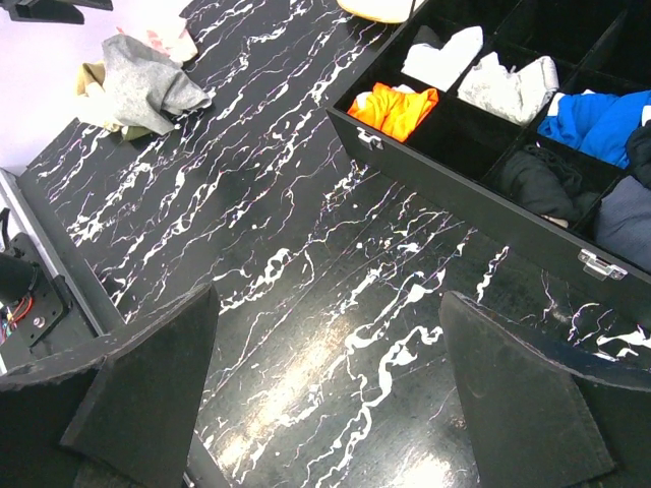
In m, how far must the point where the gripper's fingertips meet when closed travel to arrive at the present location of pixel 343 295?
0.262

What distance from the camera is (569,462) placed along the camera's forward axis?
0.069m

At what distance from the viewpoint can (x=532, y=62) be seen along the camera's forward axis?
0.373 m

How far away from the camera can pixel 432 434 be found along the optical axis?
1.097 feet

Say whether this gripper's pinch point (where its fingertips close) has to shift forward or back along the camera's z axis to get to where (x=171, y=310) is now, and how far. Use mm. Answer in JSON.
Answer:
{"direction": "back", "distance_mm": 31}

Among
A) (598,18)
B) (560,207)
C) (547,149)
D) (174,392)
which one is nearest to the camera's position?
(174,392)

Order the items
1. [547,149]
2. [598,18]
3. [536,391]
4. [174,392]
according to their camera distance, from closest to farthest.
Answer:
[536,391] → [174,392] → [547,149] → [598,18]

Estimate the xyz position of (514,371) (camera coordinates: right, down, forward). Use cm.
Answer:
(4.1, 2.8, 8.9)

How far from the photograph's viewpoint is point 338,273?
420 mm

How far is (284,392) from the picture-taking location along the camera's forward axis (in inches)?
15.37

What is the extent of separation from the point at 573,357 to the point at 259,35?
0.669 m

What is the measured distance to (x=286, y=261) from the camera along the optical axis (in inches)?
17.60

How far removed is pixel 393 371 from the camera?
36.5 cm

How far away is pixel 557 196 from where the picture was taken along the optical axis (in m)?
0.313

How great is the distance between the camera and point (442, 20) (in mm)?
434

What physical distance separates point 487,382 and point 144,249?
0.511m

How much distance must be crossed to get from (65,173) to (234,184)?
34.5 cm

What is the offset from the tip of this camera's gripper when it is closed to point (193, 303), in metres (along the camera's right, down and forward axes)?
(-0.042, -0.002, -0.021)

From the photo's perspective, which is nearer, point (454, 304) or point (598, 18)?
point (454, 304)

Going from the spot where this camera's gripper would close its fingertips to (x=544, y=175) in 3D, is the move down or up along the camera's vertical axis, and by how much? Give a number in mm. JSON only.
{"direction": "up", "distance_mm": 80}

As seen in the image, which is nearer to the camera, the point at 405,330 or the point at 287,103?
the point at 405,330

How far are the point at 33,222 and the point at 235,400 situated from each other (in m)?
0.483

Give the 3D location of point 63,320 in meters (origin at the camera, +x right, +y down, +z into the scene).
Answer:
(-0.350, 0.095, 0.519)

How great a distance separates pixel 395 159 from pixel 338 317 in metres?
0.167

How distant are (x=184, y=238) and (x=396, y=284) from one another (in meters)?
0.282

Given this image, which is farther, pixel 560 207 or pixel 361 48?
pixel 361 48

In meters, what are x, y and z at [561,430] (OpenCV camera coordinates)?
(0.042, 0.033, 0.071)
